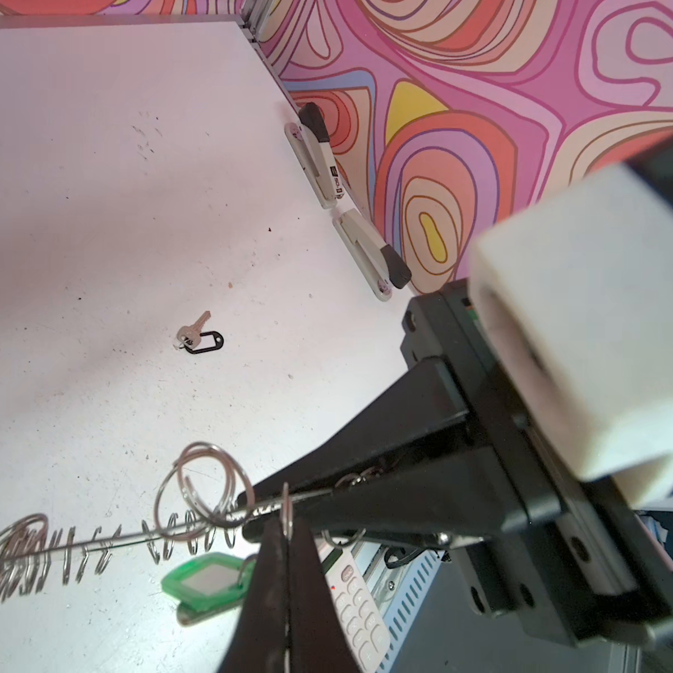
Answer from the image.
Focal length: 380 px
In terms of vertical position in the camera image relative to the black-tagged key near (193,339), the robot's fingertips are further down.
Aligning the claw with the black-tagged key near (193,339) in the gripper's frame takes 10 cm left and 12 cm down.
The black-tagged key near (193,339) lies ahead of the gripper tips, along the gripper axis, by 33 cm.
